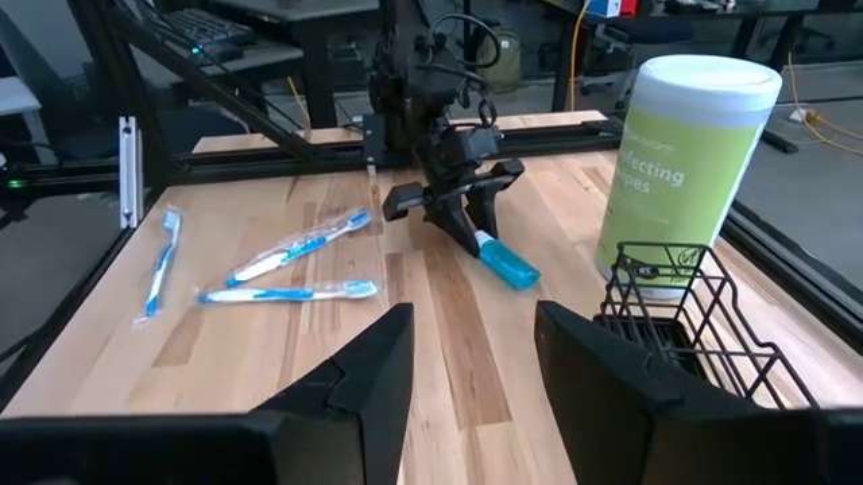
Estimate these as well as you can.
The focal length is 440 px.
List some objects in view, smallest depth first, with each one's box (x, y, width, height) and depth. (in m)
1. disinfecting wipes canister: [597, 55, 185, 244]; 0.338 m
2. black wire basket: [593, 243, 224, 165]; 0.435 m
3. blue white toothbrush: [198, 280, 181, 24]; 0.453 m
4. blue white toothbrush: [144, 209, 38, 108]; 0.555 m
5. blue white toothbrush: [225, 209, 147, 79]; 0.556 m
6. black keyboard: [146, 8, 109, 40]; 1.137 m
7. black office chair: [0, 7, 245, 155]; 1.610 m
8. black office chair: [580, 19, 114, 90]; 2.521 m
9. green backpack: [475, 24, 47, 69]; 3.434 m

